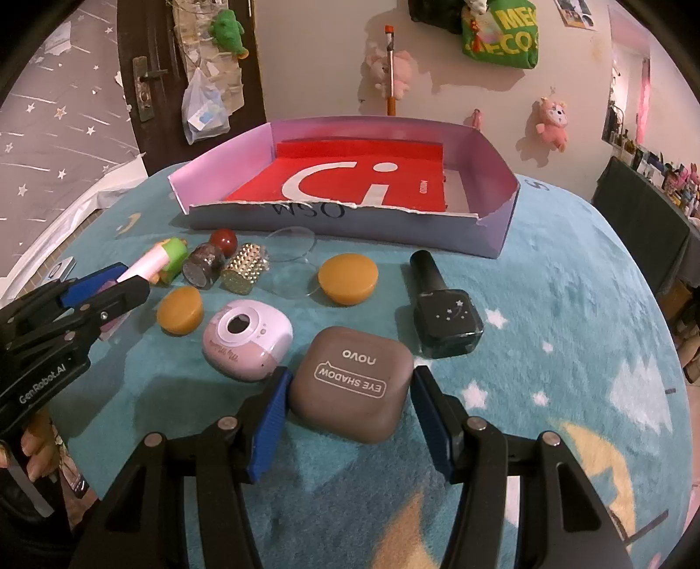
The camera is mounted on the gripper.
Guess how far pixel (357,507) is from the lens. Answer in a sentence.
Pixel (357,507) sits 9.3 cm from the camera.
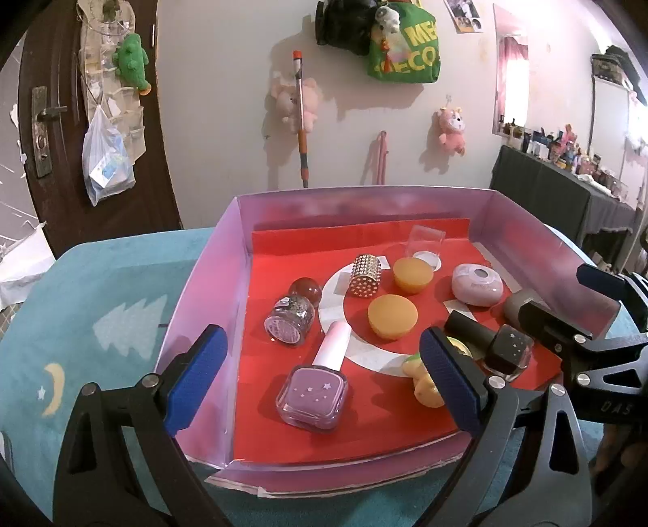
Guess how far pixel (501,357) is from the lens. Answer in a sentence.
Pixel (501,357) sits 12.9 cm from the camera.
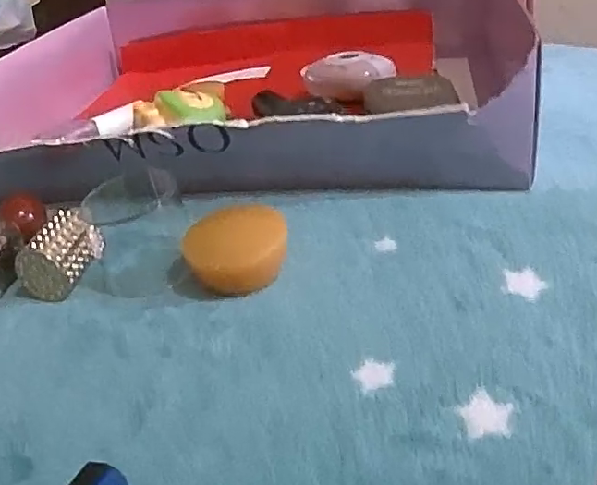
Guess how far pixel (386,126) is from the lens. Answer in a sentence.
Pixel (386,126) sits 21.4 cm from the camera.
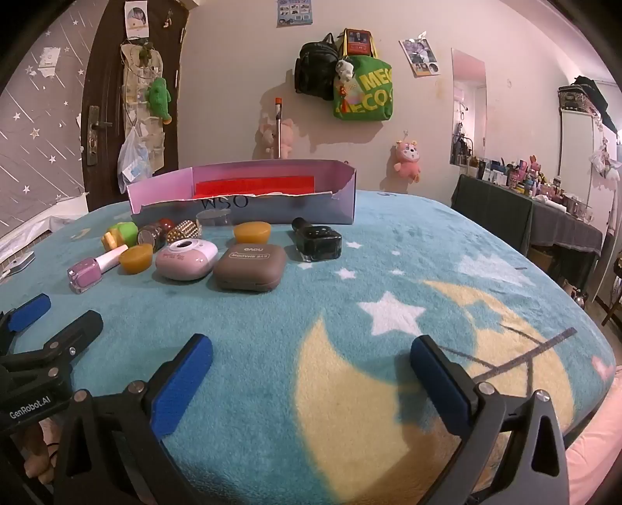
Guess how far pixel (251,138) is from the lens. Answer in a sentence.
Pixel (251,138) sits 121.7 cm from the camera.
